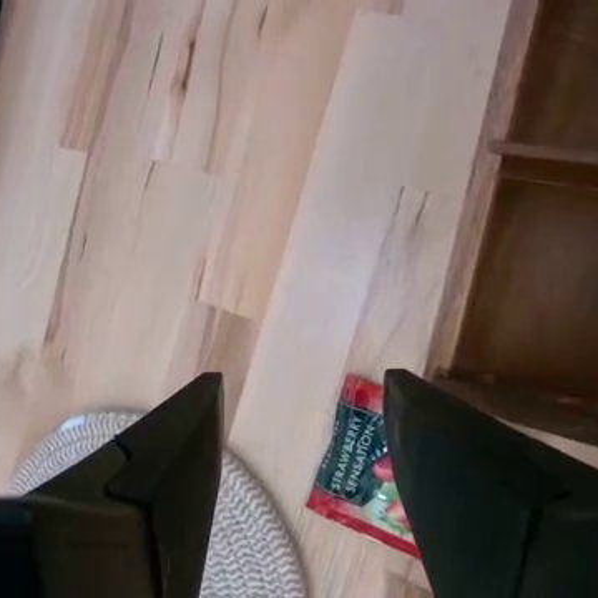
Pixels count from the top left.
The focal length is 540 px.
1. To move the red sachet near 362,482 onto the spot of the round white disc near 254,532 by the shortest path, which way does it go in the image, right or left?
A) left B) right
A
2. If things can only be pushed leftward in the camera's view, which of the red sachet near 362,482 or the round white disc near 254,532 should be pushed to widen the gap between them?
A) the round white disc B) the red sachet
A
